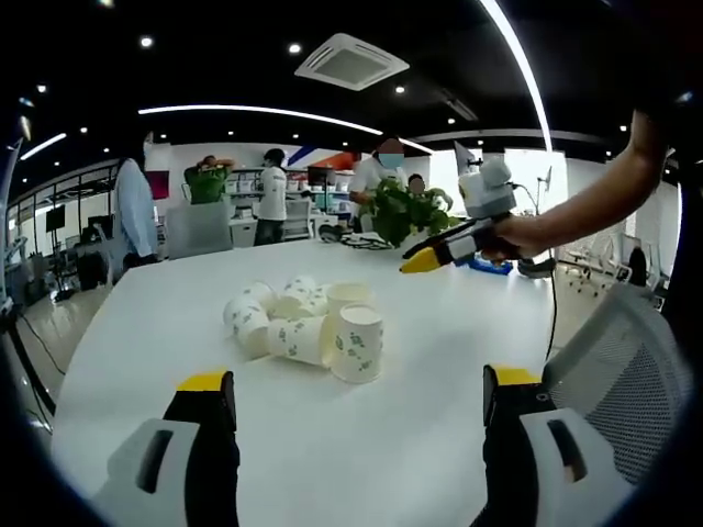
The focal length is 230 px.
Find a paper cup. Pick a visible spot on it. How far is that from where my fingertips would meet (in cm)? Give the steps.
Where the fingertips would meet: at (352, 352), depth ≈ 12.4 cm
Paper cup: at (355, 362), depth ≈ 26.2 cm
Forward = object depth − fingertip depth = 26.2 − 12.4 = 13.8 cm
Right of the fingertips ≈ 0.0 cm
Down from the fingertips ≈ 7.0 cm
Distance = √(forward² + right² + down²) = √(13.8² + 0.0² + 7.0²) = 15.5 cm
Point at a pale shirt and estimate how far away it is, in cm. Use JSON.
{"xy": [271, 209], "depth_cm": 232.8}
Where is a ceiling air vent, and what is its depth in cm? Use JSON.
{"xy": [347, 63], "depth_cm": 182.6}
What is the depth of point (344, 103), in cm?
365.8
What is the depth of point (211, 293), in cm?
51.2
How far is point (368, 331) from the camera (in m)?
0.254
